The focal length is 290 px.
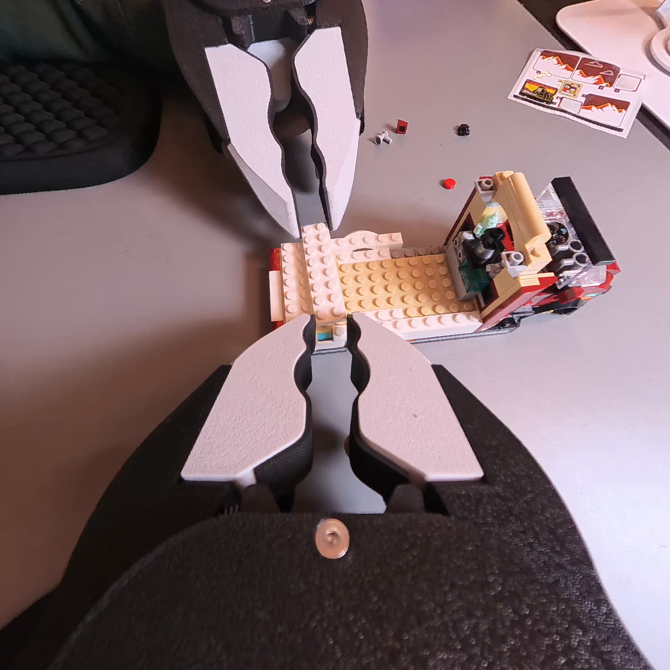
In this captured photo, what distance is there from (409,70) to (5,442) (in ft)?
1.31

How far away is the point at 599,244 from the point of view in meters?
0.13

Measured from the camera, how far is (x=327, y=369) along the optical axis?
169mm

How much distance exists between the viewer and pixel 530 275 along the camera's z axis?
4.86 inches

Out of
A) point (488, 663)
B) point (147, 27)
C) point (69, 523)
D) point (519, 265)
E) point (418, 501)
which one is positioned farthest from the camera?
point (147, 27)

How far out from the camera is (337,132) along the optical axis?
152mm

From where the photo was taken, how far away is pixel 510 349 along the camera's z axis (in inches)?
6.82

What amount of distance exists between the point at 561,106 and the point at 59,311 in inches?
16.17

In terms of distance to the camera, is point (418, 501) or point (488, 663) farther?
point (418, 501)

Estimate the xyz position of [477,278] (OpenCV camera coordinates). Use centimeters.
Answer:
(7.3, -2.9, 14.9)

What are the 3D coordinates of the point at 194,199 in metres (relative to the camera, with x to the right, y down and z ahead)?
(-0.104, -0.099, 0.212)

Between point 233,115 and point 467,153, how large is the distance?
17.9 centimetres

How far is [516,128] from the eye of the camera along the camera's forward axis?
238 mm

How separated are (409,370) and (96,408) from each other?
17.4 cm

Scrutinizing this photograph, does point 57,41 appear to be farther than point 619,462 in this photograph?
Yes

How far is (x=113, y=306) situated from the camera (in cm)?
18.2

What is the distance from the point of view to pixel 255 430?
0.07 meters

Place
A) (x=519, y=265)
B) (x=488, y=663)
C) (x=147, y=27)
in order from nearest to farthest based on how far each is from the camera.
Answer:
(x=488, y=663)
(x=519, y=265)
(x=147, y=27)

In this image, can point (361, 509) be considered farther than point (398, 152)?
No

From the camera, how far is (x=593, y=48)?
0.27m

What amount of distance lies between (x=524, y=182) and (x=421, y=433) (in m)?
0.12

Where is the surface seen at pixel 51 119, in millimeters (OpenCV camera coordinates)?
(-210, -160, 213)

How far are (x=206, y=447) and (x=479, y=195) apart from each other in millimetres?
147
